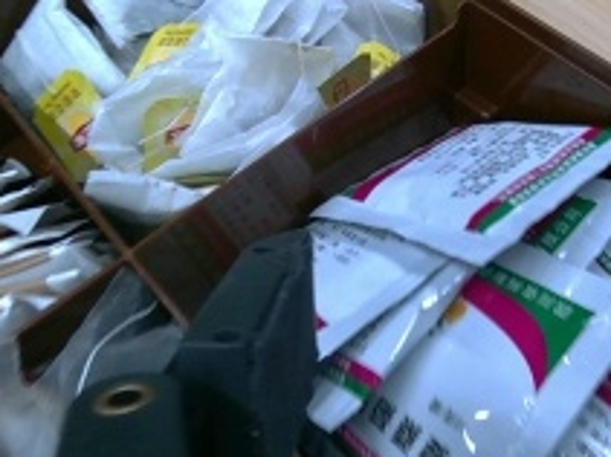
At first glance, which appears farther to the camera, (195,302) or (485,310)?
(195,302)

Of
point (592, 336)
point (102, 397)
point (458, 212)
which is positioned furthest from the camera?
point (458, 212)

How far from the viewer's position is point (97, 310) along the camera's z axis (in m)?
0.167

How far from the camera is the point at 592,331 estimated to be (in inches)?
5.31

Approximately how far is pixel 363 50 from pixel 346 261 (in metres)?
0.085

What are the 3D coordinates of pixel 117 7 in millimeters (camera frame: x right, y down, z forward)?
(-64, -77, 233)

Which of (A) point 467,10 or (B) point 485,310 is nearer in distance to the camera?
(B) point 485,310

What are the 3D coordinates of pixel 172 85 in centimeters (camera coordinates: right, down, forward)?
(-3.9, -4.3, 19.8)

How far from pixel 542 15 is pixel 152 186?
0.605 ft

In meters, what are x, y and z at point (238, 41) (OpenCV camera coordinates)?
(-0.019, -0.057, 0.197)

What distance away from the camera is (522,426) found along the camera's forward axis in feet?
0.430

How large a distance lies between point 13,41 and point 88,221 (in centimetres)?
8.5

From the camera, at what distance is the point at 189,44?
201mm

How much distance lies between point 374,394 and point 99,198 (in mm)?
93

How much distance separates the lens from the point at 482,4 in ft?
0.612

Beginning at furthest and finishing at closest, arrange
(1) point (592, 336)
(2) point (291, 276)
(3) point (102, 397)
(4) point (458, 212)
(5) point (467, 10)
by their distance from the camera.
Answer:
(5) point (467, 10)
(4) point (458, 212)
(1) point (592, 336)
(2) point (291, 276)
(3) point (102, 397)

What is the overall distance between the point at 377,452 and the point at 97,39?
0.578 feet

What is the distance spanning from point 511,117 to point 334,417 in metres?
0.120

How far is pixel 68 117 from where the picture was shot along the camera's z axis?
0.226 metres

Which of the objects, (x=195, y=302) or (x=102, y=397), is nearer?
(x=102, y=397)

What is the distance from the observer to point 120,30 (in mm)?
230

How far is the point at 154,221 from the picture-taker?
190mm

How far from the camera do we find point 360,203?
187 mm
